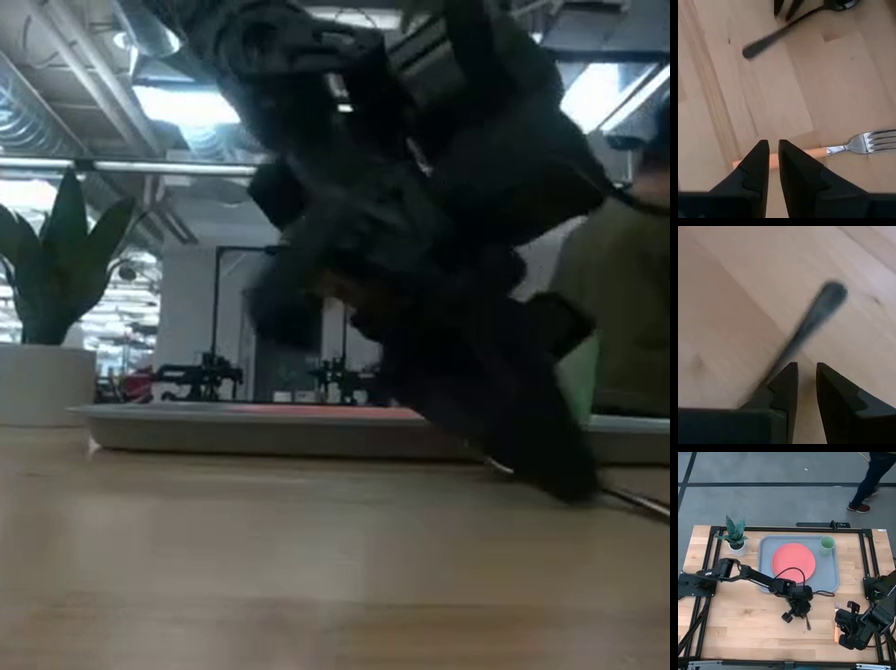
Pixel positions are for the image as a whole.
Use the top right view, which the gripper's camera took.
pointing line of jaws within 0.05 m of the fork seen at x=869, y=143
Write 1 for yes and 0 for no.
0

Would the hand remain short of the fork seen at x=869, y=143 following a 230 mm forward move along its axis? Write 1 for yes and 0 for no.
0

